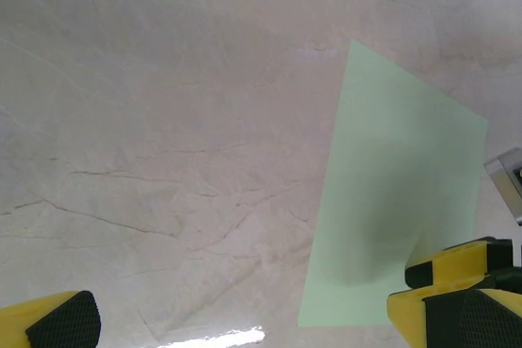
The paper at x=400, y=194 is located 21.5 centimeters from the end effector's fingertips.
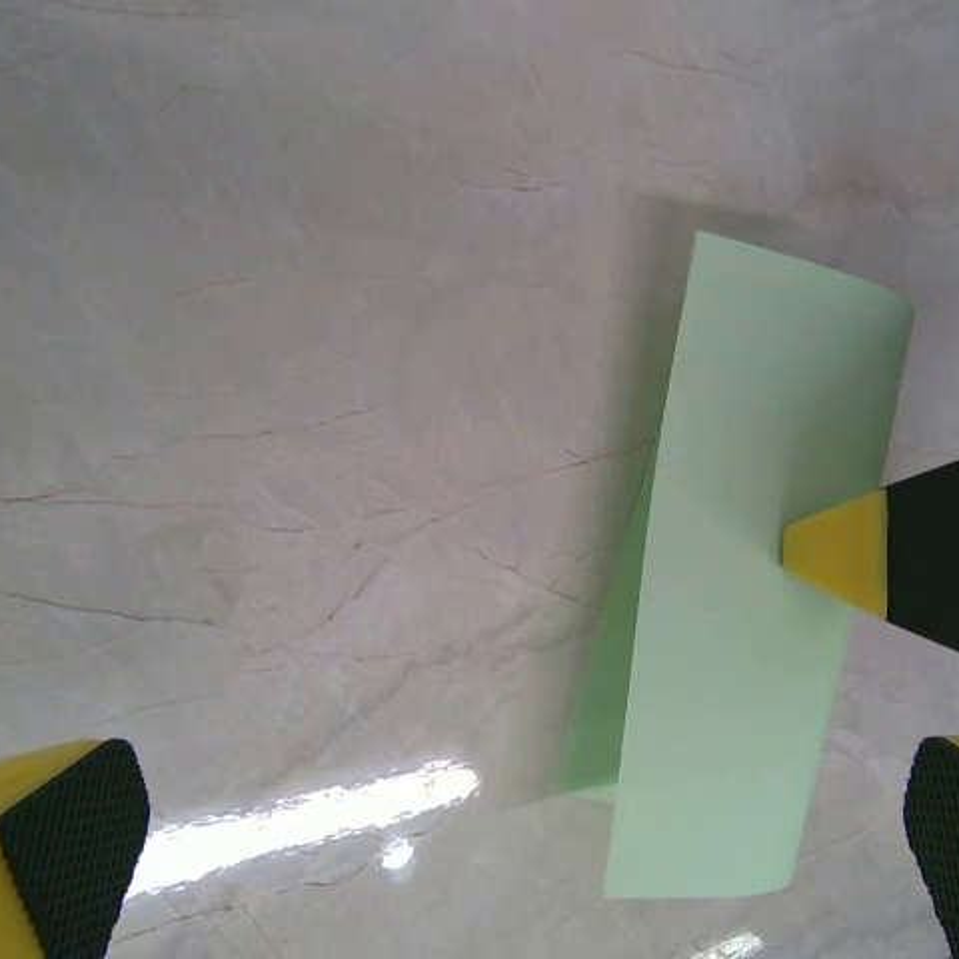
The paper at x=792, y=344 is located 19.4 centimeters from the end effector's fingertips.
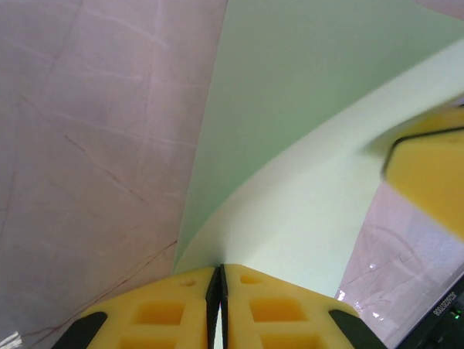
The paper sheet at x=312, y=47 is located 7.1 centimeters from the end effector's fingertips.
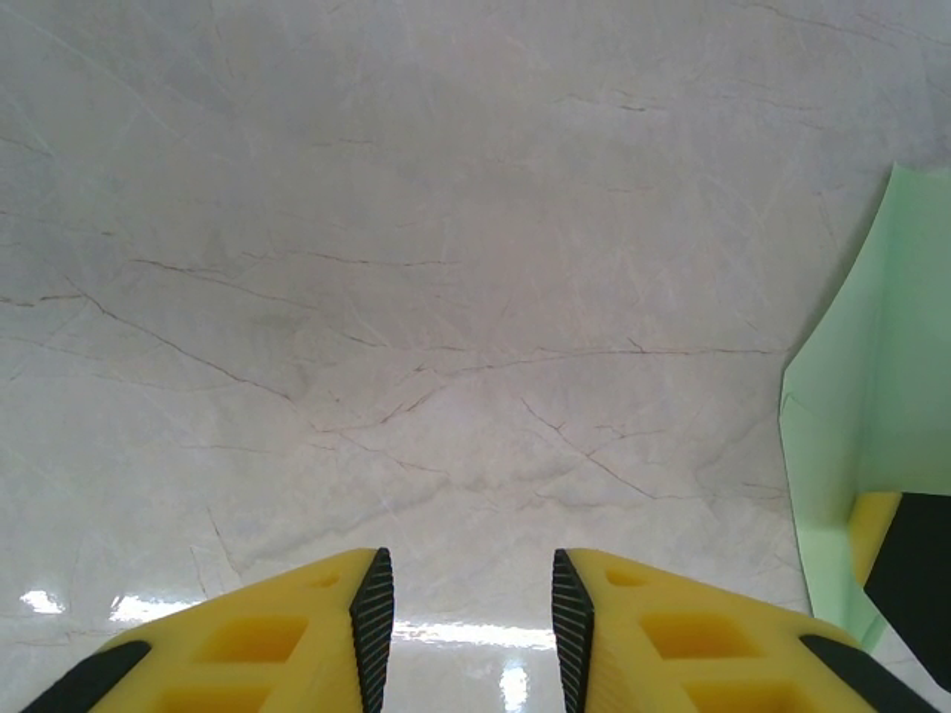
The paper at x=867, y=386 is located 20.3 centimeters from the end effector's fingertips.
